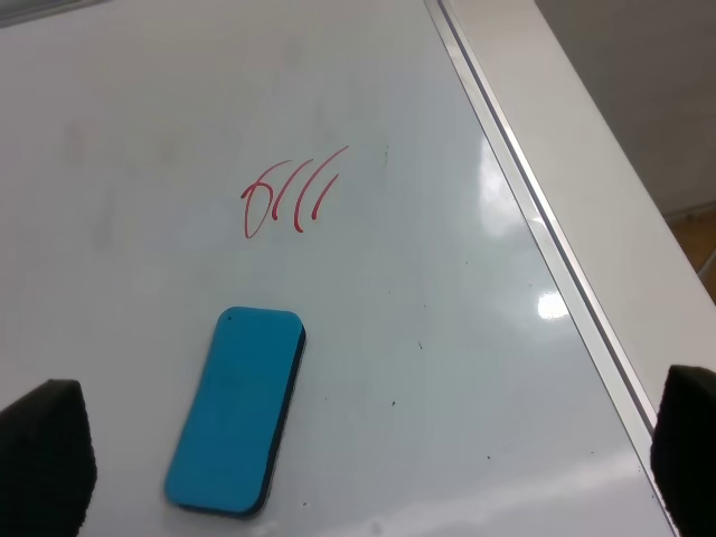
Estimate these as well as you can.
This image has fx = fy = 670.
Prompt: Scanning the photo from top to bottom, do you reach the notes before the eraser?
Response: yes

Prompt: With y growing downward, would a filter keeping objects whose y is smaller than the y of the eraser keep the notes?
Response: yes

